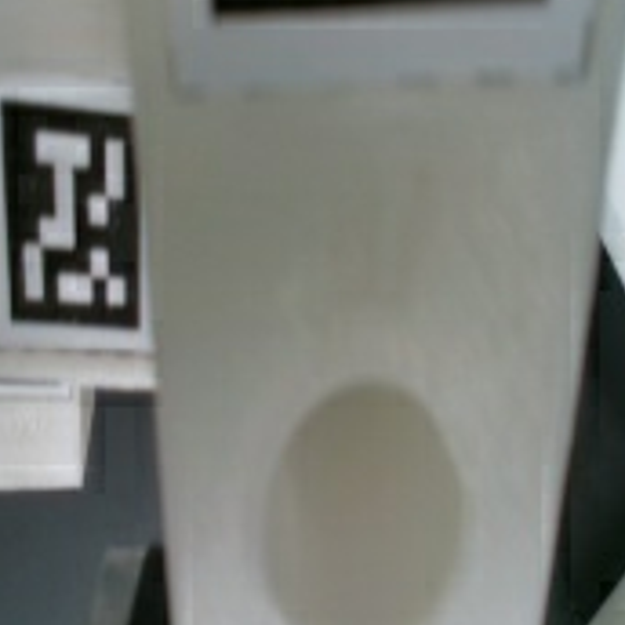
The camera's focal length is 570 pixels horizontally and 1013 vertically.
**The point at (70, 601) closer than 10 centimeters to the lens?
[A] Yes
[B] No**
B

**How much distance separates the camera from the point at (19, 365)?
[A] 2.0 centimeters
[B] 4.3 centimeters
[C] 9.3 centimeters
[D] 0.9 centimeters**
C

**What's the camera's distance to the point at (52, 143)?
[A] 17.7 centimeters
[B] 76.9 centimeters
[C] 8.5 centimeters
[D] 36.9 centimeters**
C

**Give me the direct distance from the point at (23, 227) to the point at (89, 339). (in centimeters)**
1.4 centimeters

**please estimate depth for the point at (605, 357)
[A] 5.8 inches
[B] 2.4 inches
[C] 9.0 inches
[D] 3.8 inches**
C

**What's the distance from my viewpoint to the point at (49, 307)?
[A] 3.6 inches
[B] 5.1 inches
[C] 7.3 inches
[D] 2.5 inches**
A

